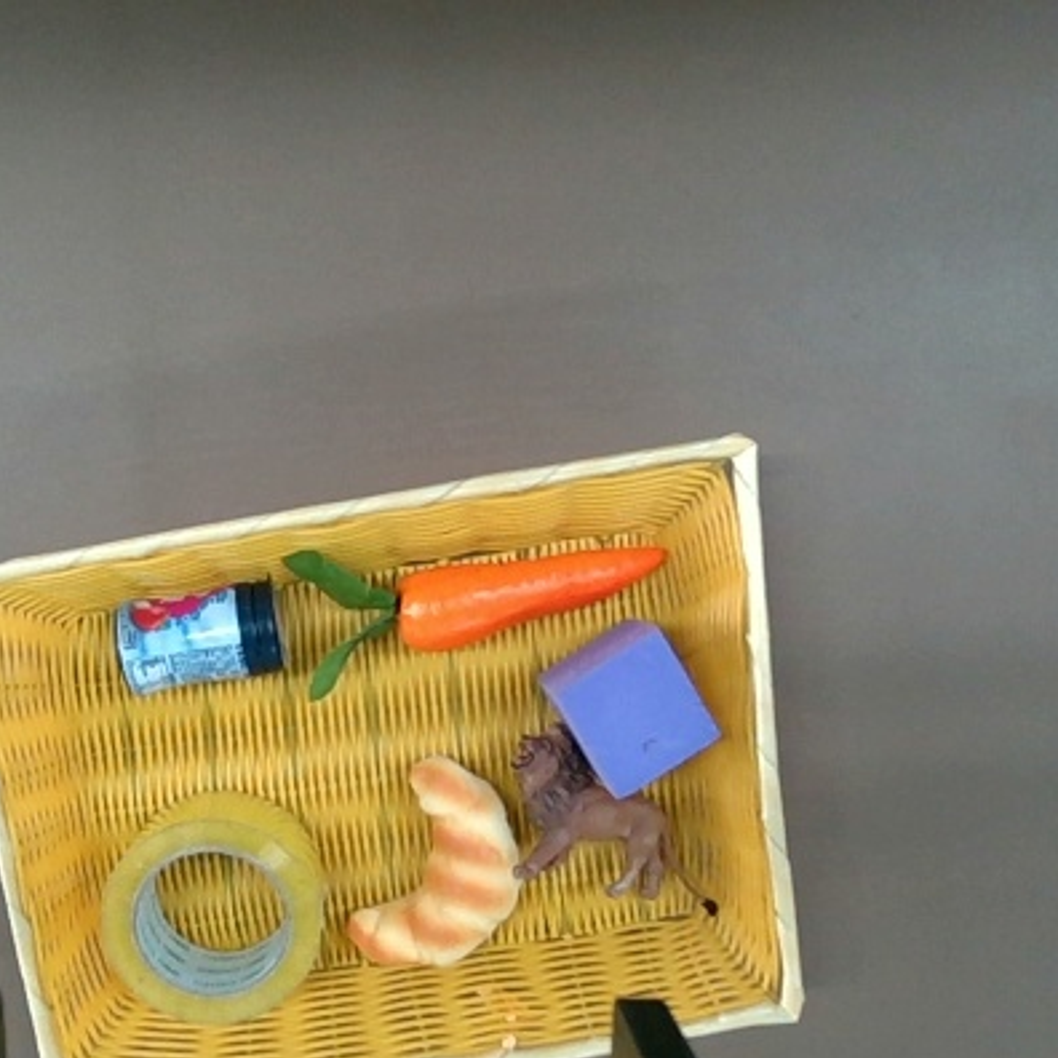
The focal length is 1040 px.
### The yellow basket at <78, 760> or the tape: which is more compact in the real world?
The tape.

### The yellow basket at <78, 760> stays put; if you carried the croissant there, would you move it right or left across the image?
Left.

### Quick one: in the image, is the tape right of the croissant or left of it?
Left.

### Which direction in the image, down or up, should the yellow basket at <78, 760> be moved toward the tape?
Down.

